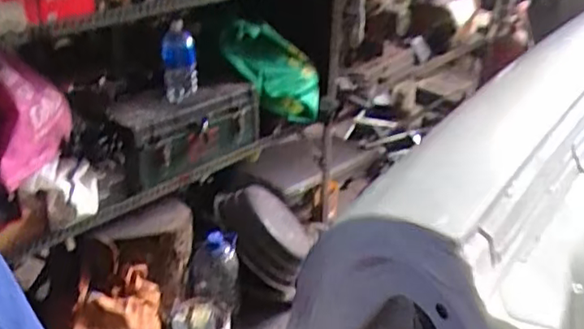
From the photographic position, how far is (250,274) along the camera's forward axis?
193.6 centimetres

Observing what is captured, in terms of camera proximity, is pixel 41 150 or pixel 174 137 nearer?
pixel 41 150

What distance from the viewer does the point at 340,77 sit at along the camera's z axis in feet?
6.96

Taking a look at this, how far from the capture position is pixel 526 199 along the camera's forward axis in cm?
30.9

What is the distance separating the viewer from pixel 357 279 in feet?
1.25

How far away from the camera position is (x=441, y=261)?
268 millimetres

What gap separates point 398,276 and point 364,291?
0.181 feet

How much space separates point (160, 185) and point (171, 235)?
0.455ft

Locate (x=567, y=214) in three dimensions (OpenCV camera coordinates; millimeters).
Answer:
(147, 26, 325)

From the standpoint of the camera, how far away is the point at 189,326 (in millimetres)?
1612

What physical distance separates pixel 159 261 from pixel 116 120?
1.307 ft

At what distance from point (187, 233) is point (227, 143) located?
0.891ft

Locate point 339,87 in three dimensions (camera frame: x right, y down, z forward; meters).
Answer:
(0.169, -0.272, 2.146)

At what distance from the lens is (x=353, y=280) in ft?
1.27

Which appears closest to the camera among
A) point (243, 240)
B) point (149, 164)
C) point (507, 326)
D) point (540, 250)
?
point (507, 326)

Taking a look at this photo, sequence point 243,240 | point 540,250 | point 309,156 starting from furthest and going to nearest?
point 309,156
point 243,240
point 540,250

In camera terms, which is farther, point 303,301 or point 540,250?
point 303,301

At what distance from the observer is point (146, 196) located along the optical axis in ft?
5.23

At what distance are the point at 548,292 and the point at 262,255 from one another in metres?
1.65

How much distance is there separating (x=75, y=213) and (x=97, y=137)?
19.2cm

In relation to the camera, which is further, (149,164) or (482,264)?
(149,164)

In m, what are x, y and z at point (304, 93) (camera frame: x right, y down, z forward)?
(0.036, -0.208, 1.786)

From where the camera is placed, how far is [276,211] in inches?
77.41
